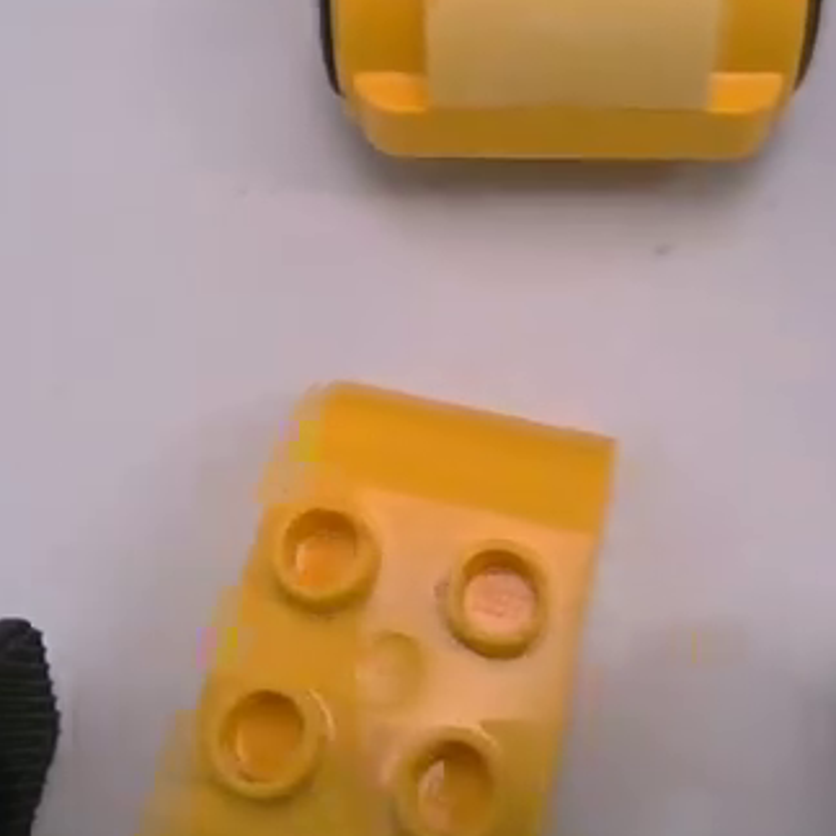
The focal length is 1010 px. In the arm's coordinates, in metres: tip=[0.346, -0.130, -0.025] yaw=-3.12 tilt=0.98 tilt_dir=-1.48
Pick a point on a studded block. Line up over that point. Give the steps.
Studded block: pixel (393, 687)
Spot straight below the gripper: (471, 671)
Error right in the image ≈ -0.006 m
Error up in the image ≈ -0.003 m
Image right, in the arm's axes = (cos(yaw), sin(yaw)) = (cos(-3.12), sin(-3.12)) = (-1.000, -0.022)
Image up, in the arm's axes = (-sin(yaw), cos(yaw)) = (0.022, -1.000)
Move = error right × image right + error up × image up = -0.006 × (-1.000, -0.022) + (-0.003) × (0.022, -1.000) = (0.006, 0.003) m
New position = tip + move = (0.346, -0.130) + (0.006, 0.003) = (0.352, -0.127) m
Distance to move = √(0.006² + 0.003²) = 0.007 m
Already lined up (within 0.02 m)? 0.007 < 0.02, so yes
